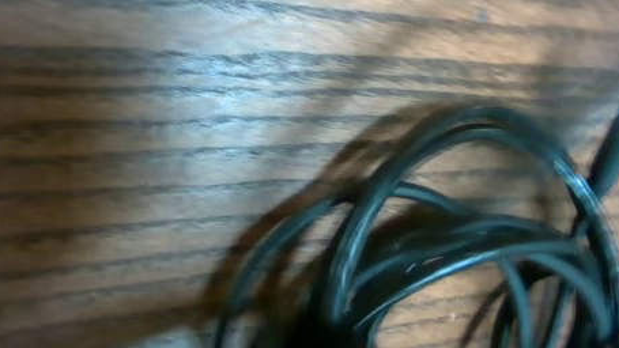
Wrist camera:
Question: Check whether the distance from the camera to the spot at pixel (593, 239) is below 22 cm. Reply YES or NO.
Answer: YES.

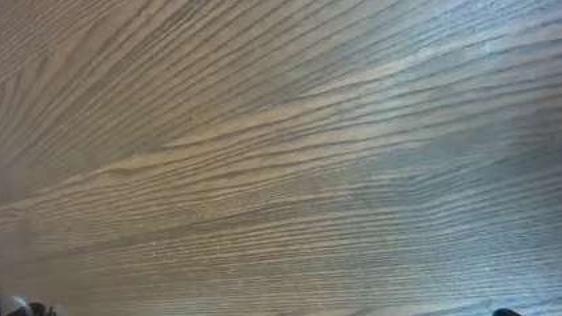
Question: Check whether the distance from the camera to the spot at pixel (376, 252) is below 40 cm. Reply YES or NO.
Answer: YES.

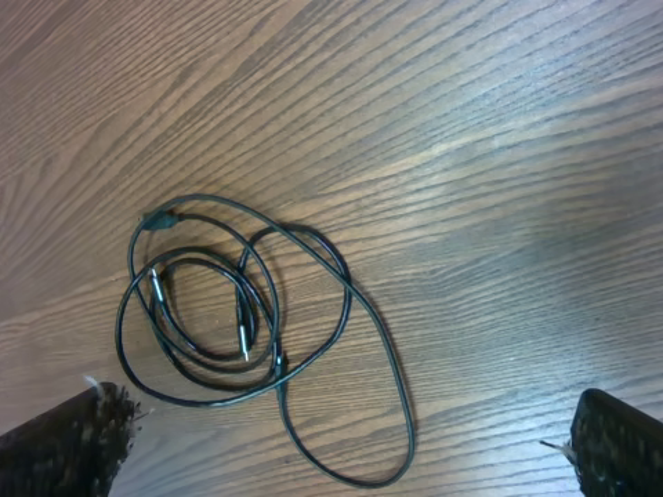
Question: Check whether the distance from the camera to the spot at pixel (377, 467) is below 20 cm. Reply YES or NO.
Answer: NO.

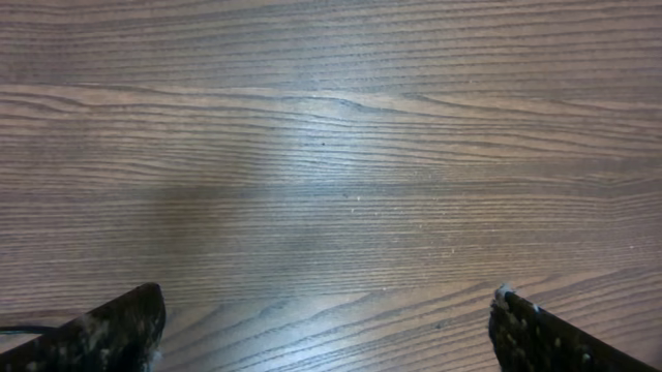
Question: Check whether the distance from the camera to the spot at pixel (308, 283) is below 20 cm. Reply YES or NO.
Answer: NO.

